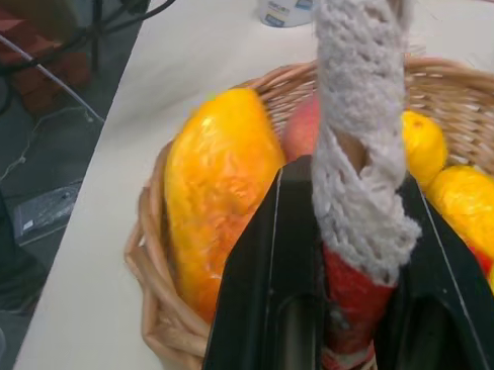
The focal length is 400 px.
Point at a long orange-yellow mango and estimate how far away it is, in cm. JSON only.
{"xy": [217, 184], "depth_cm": 16.0}
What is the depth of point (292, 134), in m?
0.218
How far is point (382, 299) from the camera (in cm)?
6.1
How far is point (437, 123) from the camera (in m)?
0.271
